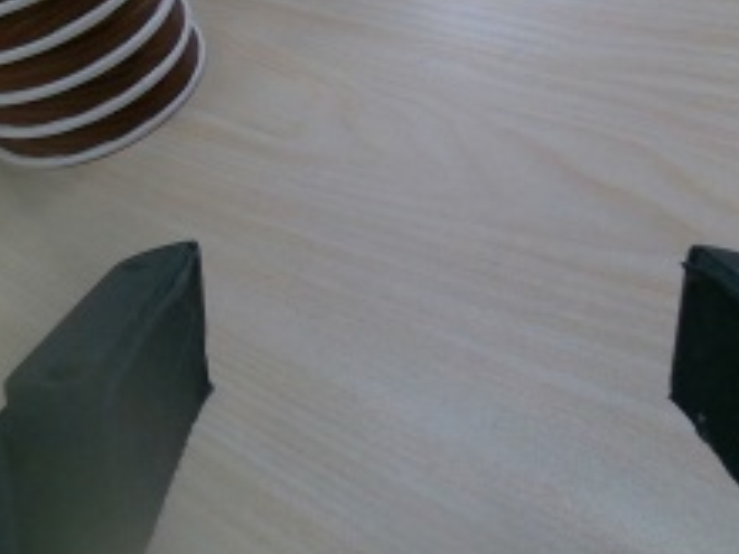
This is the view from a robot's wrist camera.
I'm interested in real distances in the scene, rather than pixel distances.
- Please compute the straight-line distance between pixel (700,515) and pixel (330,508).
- About 3.0 in.
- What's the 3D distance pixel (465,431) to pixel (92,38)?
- I get 6.3 in.
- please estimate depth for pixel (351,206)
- Looks like 8.4 in.
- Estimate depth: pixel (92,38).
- About 8.7 in.
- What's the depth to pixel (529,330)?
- Roughly 7.0 in from the viewpoint.
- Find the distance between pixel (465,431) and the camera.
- Roughly 6.5 in from the viewpoint.
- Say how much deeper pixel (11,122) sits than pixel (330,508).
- Roughly 2.9 in.
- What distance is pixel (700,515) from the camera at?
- 5.8 in.
